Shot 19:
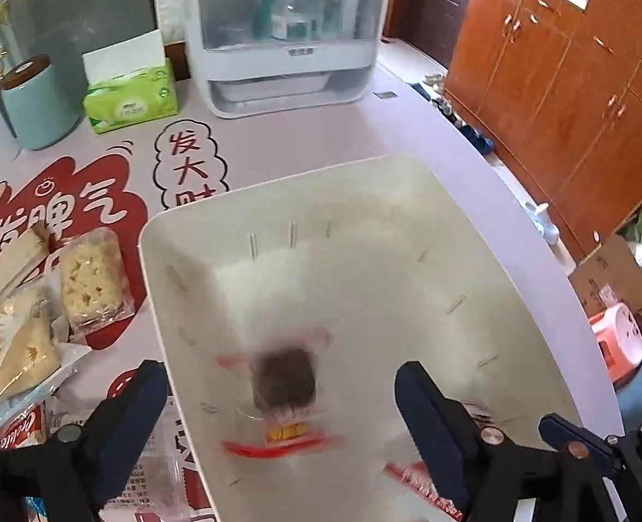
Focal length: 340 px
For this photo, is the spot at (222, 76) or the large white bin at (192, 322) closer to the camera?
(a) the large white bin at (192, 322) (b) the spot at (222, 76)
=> a
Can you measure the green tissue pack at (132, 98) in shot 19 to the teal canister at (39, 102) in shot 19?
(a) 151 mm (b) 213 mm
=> a
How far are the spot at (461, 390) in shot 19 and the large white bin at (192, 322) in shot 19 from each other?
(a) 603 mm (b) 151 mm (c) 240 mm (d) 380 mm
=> c
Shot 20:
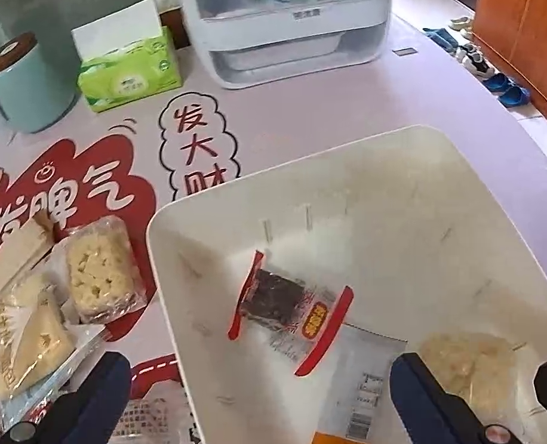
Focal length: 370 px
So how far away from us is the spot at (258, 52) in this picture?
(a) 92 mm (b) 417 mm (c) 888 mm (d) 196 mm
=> b
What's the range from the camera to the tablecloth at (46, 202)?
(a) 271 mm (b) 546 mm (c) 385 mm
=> c
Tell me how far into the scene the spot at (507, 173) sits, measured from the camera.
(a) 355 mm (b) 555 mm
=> a
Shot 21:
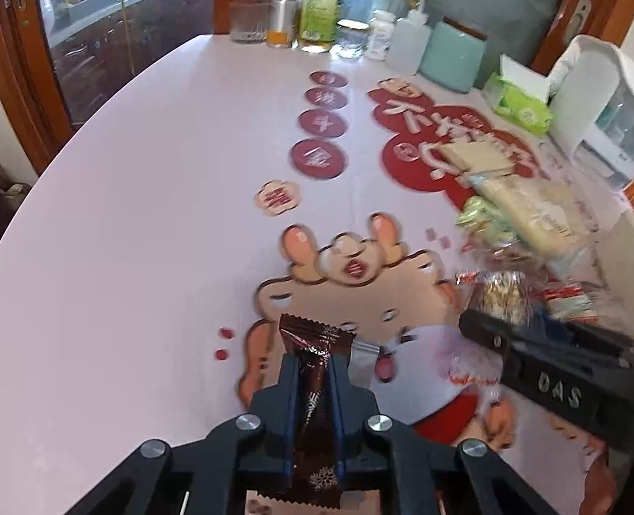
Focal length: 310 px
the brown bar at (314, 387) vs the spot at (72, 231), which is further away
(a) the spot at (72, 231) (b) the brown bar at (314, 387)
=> a
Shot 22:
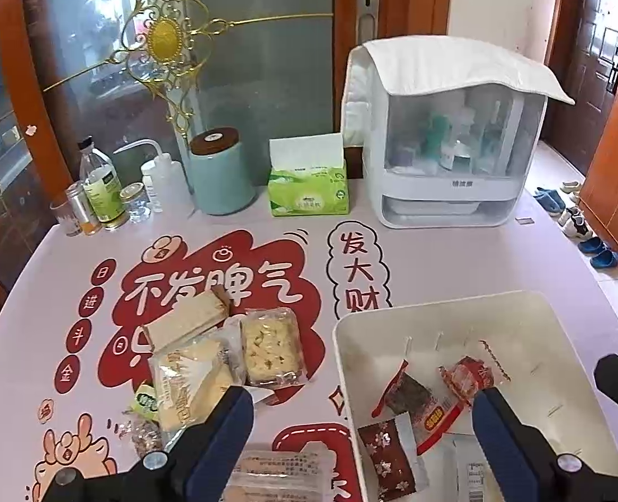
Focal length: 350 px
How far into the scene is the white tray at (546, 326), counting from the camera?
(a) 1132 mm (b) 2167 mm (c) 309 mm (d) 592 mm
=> c
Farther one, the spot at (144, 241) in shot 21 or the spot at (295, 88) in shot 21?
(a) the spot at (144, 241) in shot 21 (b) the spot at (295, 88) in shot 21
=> b
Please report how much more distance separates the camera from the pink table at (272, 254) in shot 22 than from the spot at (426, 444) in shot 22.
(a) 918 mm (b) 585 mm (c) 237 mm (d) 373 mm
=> c
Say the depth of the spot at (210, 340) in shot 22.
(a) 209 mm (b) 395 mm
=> b
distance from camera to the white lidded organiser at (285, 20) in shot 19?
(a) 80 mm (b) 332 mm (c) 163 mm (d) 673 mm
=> b
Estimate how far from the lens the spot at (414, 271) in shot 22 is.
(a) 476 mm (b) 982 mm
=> a
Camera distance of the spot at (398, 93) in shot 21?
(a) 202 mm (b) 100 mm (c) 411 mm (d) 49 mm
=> c
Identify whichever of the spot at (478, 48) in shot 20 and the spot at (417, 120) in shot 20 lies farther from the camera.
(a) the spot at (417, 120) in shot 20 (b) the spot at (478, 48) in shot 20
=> b
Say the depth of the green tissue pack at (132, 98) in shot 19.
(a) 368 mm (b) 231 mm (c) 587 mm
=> a
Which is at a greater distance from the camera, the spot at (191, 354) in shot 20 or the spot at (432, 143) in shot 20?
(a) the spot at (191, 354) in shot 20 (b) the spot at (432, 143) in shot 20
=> b
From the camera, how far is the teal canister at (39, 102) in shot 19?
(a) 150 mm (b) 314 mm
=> b
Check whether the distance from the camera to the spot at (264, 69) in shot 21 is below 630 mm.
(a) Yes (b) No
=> a
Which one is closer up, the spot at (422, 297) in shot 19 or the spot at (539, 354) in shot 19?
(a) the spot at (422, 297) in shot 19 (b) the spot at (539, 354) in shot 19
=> b
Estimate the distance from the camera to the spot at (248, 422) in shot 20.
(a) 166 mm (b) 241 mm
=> b
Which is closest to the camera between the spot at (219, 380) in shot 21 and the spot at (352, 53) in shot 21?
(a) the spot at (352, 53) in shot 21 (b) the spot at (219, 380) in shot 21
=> b
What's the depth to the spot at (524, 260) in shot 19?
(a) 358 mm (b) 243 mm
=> a
